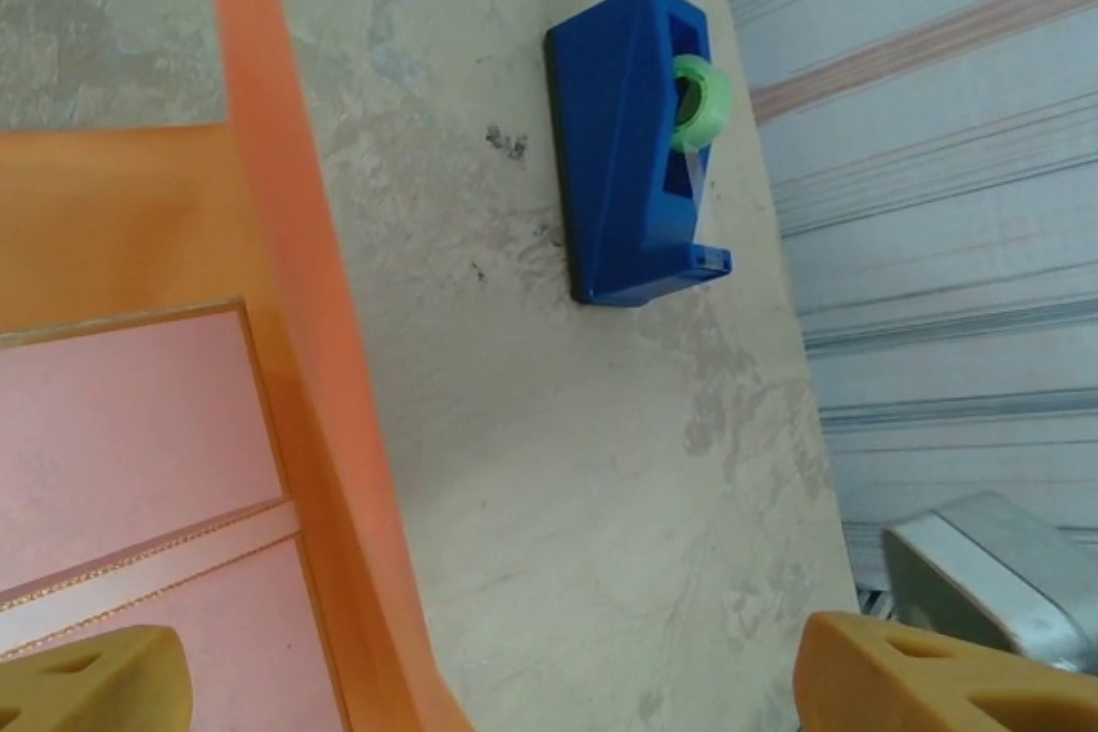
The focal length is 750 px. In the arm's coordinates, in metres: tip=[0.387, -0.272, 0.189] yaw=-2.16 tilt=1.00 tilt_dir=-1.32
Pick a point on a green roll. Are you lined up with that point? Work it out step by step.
Green roll: at (704, 109)
Spot straight below the gripper: (155, 601)
Offset right in the picture ~ 0.243 m
Offset up in the picture ~ 0.225 m
Picture right, in the arm's axes = (cos(yaw), sin(yaw)) = (cos(-2.16), sin(-2.16)) = (-0.556, -0.831)
Picture up, in the arm's axes = (-sin(yaw), cos(yaw)) = (0.831, -0.556)
Move = offset right * picture right + offset up * picture up = 0.243 * (-0.556, -0.831) + 0.225 * (0.831, -0.556) = (0.052, -0.327) m
New position = tip + move = (0.387, -0.272) + (0.052, -0.327) = (0.439, -0.599) m
Length of the move = sqrt(0.052**2 + (-0.327)**2) = 0.331 m
Lined up (within 0.02 m)? 0.331 >= 0.02, so no
